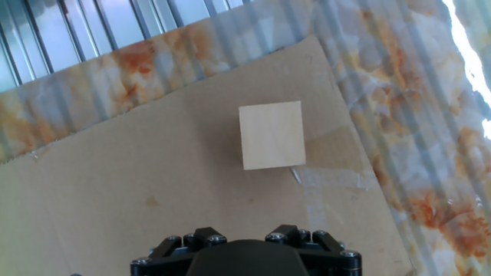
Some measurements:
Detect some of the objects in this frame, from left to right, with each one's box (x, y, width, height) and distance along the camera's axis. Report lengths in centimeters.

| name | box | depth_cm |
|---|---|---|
| brown cardboard sheet | [0, 37, 412, 239] | 39.1 |
| wooden cube | [239, 101, 67, 69] | 32.5 |

